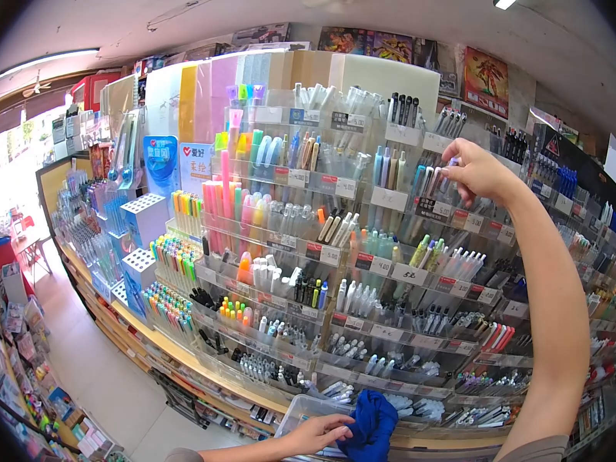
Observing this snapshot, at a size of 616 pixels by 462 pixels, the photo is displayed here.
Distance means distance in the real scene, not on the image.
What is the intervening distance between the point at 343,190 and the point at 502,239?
28.5cm

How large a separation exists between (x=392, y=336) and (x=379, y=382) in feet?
0.340

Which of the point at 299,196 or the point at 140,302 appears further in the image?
the point at 140,302

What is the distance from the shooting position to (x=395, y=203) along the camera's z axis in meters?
0.344

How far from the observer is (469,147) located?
0.231 metres

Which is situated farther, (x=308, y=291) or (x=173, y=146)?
(x=173, y=146)

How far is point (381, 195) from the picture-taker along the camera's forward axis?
345 millimetres

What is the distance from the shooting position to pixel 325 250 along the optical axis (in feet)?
1.218

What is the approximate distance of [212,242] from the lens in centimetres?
47.2

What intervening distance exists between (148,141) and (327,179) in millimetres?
621

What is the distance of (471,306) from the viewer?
1.088ft

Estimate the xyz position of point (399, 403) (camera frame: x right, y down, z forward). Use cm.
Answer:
(18.2, 34.9, 35.9)

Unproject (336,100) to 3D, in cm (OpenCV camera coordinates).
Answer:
(4.9, -22.6, 36.5)

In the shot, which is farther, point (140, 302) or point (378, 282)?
point (140, 302)

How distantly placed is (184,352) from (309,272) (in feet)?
1.597

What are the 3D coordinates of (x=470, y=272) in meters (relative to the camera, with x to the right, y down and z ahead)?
(0.253, 0.065, 0.303)

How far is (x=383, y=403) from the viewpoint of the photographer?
1.158 ft

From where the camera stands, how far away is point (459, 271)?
12.36 inches

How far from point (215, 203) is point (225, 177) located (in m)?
0.061

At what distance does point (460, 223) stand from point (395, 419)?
386mm

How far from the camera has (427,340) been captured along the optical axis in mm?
341
